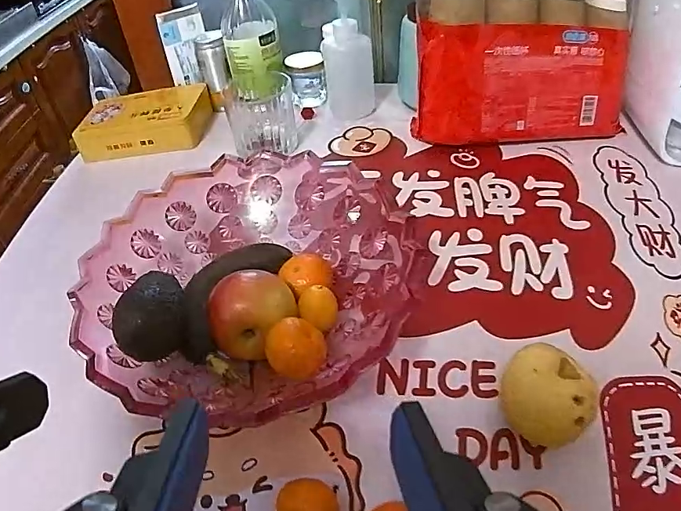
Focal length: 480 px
In the camera's view, which way would the red pack need to slide to line up with the tangerine at pixel [295, 344]: left or right?
Left.
In a left-right mirrored copy of this photo, which side shows the red pack, left or right?
Left.
Is `depth(the tangerine at pixel [295, 344]) - depth(the red pack)` positive or negative?
Negative.
Suppose the picture is reflected across a vertical line. Would the avocado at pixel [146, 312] then sit to the right or left of the tangerine at pixel [295, 344]?
Right.
A scanner reads this picture one horizontal line at a time, beginning with the top line. Which of the red pack or the tangerine at pixel [295, 344] does it reach first?
The red pack.
Suppose someone stood far beyond both objects, looking straight back toward the camera. Which would be nearer to them, the tangerine at pixel [295, 344] or the red pack?
The red pack.
